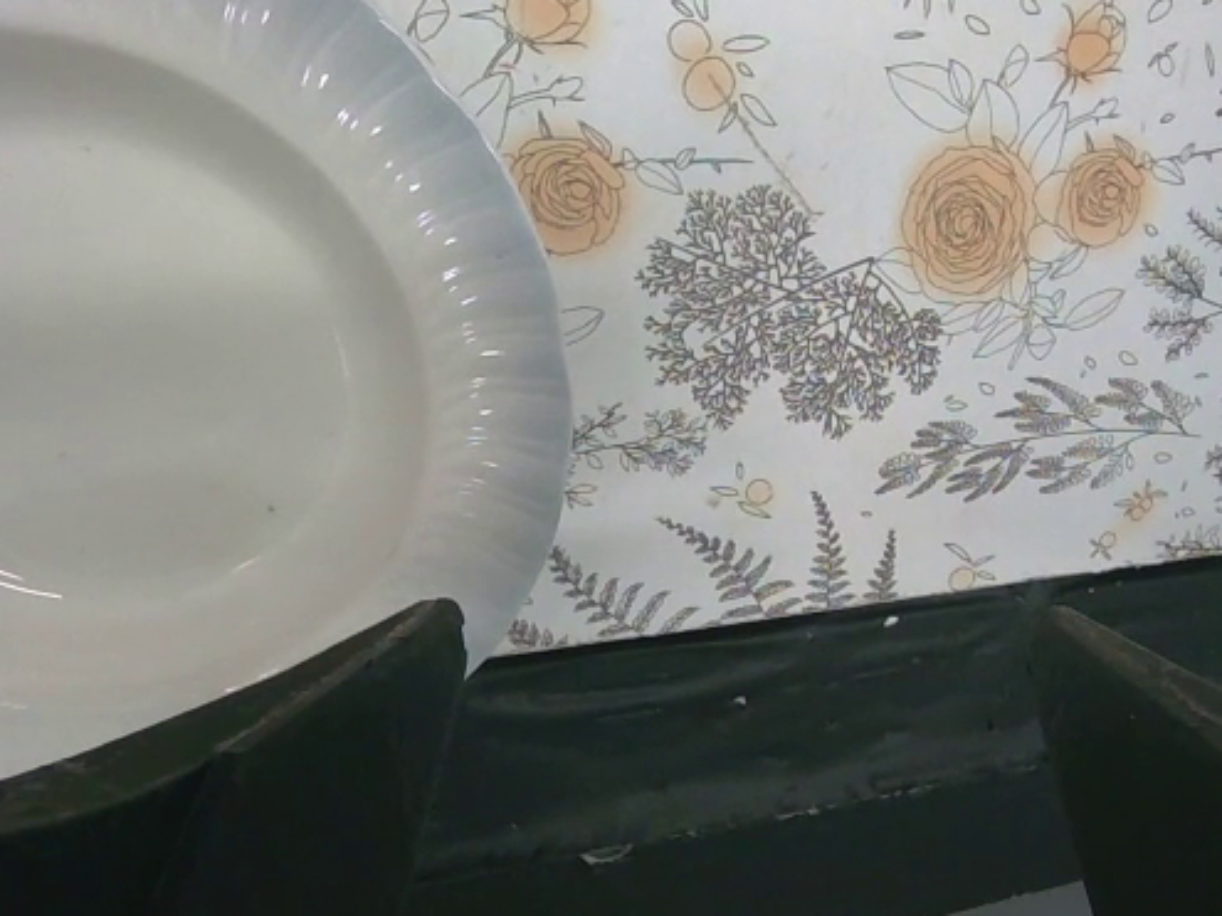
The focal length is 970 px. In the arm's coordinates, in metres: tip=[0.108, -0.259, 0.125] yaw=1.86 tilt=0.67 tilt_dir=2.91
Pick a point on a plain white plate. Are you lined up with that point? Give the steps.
Plain white plate: at (275, 393)
Spot straight below the gripper: (593, 462)
Error right in the picture ≈ -0.070 m
Error up in the picture ≈ 0.023 m
Picture right, in the arm's axes = (cos(yaw), sin(yaw)) = (cos(1.86), sin(1.86)) = (-0.285, 0.958)
Picture up, in the arm's axes = (-sin(yaw), cos(yaw)) = (-0.958, -0.285)
Move = error right × picture right + error up × picture up = -0.070 × (-0.285, 0.958) + 0.023 × (-0.958, -0.285) = (-0.002, -0.074) m
Target = tip + move = (0.108, -0.259) + (-0.002, -0.074) = (0.106, -0.333) m
Length of the move = √((-0.002)² + (-0.074)²) = 0.074 m
Lined up (within 0.02 m)? 0.074 ≥ 0.02, so no
